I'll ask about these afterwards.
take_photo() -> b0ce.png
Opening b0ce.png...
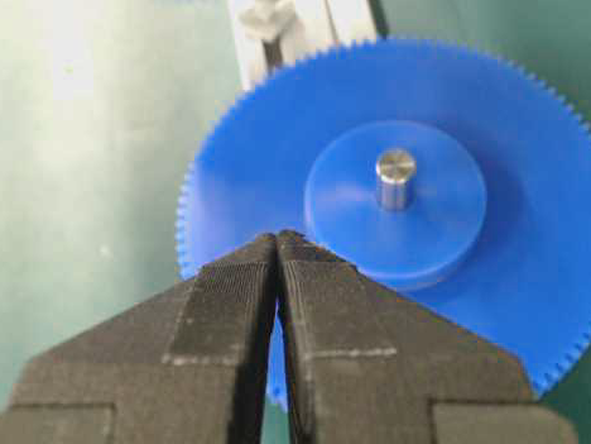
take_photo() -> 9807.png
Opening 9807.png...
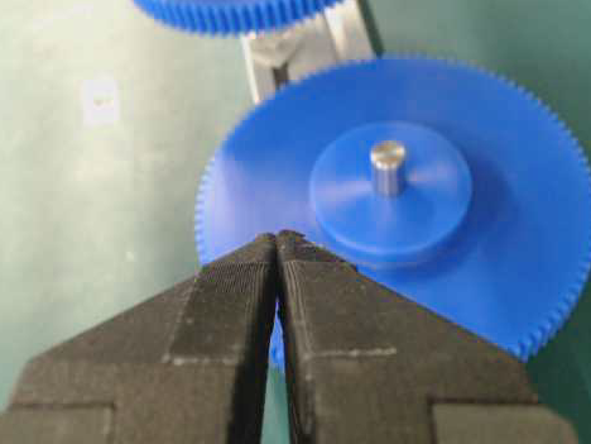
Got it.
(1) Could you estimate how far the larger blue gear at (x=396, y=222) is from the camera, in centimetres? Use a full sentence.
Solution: The range from the camera to the larger blue gear at (x=396, y=222) is 29.1 cm.
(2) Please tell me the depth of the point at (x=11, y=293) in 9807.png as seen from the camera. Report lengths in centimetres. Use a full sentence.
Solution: The distance between the lens and the point at (x=11, y=293) in 9807.png is 36.9 cm.
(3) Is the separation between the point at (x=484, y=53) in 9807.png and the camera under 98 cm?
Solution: Yes
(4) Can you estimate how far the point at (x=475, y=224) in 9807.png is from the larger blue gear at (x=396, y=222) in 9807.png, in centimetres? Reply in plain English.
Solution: Straight-line distance, the larger blue gear at (x=396, y=222) in 9807.png to the point at (x=475, y=224) in 9807.png: 3.0 cm.
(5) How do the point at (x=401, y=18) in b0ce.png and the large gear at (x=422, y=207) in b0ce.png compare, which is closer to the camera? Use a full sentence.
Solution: Of the point at (x=401, y=18) in b0ce.png and the large gear at (x=422, y=207) in b0ce.png, nearest the camera position is the large gear at (x=422, y=207) in b0ce.png.
